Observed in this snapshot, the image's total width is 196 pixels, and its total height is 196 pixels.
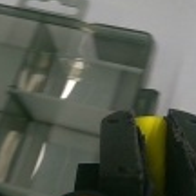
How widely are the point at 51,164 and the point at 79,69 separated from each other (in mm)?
63

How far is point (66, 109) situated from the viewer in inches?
8.28

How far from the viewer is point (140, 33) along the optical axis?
213mm

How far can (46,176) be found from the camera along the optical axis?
0.747ft

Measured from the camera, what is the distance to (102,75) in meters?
0.252

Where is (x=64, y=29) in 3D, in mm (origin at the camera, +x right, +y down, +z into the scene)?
(-19, -39, 233)

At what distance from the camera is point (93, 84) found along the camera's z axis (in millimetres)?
250

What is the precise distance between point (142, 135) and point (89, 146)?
0.450 feet

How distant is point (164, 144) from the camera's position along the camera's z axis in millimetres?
98

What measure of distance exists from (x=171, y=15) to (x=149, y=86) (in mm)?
55

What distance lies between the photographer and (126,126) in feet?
0.318

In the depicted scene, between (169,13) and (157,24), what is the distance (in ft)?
0.040

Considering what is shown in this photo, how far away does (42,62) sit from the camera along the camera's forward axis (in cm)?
24.2

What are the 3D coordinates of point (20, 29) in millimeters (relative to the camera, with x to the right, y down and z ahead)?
(-46, -41, 244)

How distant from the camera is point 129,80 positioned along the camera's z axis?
0.249 m

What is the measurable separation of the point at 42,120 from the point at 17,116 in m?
0.019

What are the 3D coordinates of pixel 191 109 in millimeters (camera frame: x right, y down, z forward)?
(57, 7, 239)
